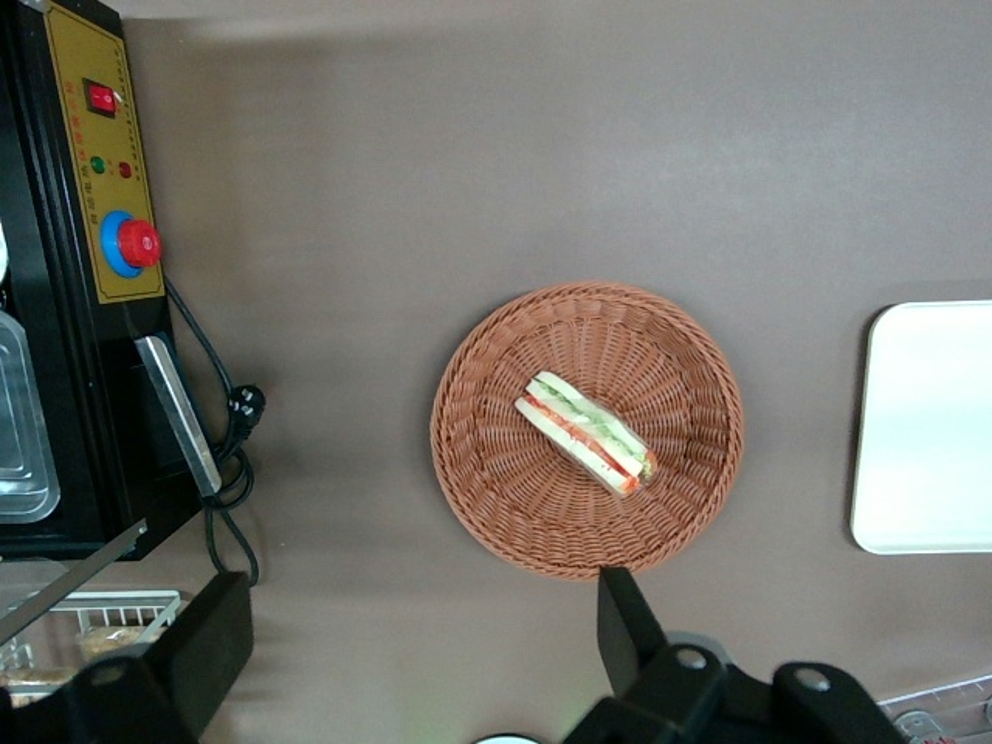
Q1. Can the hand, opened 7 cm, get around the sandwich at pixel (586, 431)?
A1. Yep

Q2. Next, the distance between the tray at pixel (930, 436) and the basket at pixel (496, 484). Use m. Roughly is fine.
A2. 0.44 m

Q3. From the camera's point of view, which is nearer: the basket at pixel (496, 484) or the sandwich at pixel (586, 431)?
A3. The sandwich

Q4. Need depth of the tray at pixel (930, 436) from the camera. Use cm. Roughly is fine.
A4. 61 cm

